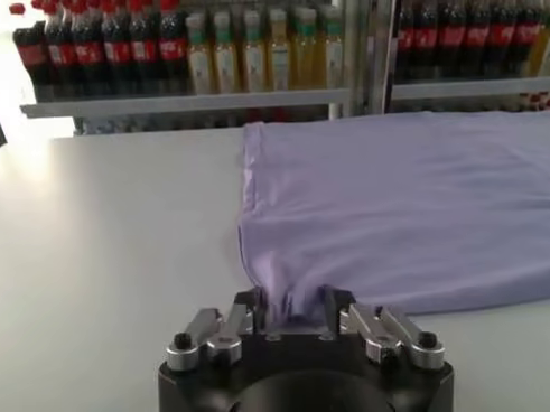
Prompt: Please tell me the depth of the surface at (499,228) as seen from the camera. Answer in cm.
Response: Roughly 30.7 centimeters

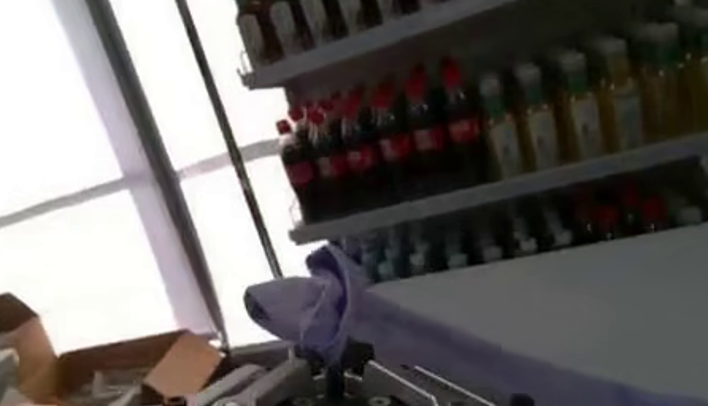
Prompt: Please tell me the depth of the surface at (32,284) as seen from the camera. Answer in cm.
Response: Roughly 218.4 centimeters

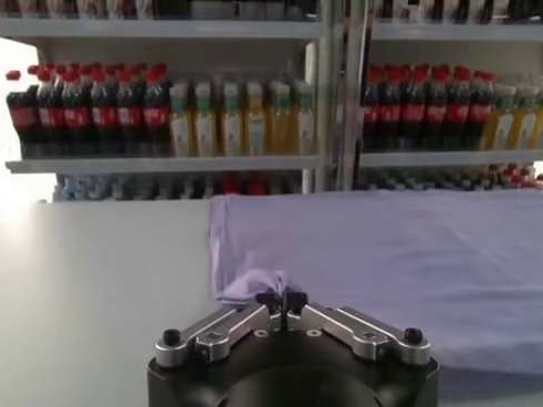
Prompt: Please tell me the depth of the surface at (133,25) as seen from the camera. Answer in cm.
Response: Roughly 92.3 centimeters

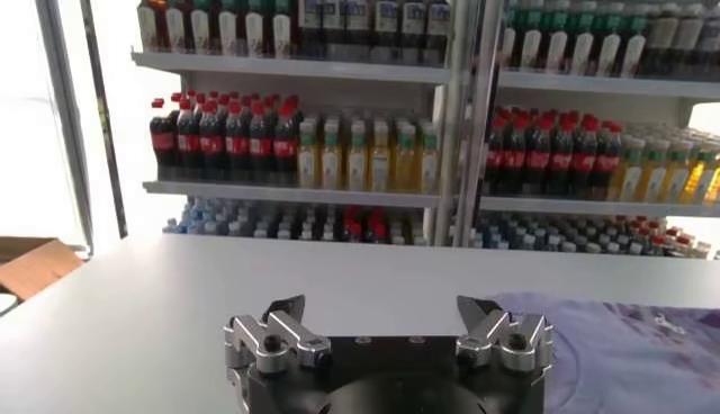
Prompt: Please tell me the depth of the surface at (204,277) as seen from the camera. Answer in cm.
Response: Roughly 48.0 centimeters

